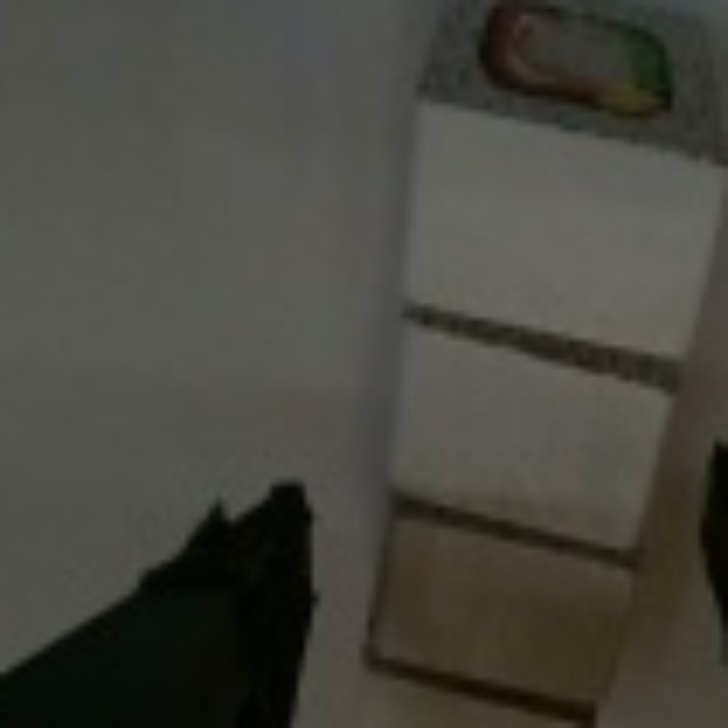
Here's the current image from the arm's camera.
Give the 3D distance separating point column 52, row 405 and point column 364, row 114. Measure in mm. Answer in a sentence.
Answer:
The segment joining point column 52, row 405 and point column 364, row 114 has a length of 82 mm.
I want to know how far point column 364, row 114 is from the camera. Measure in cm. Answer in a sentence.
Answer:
From the viewpoint of this photo, point column 364, row 114 is 18.2 cm away.
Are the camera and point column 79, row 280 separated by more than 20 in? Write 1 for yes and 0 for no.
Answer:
0
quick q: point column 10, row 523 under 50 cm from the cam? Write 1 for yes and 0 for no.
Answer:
1
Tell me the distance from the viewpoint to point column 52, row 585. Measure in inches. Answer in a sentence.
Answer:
The distance from the camera to point column 52, row 585 is 9.5 in.
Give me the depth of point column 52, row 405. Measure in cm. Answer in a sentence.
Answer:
From the viewpoint of this photo, point column 52, row 405 is 22.1 cm away.
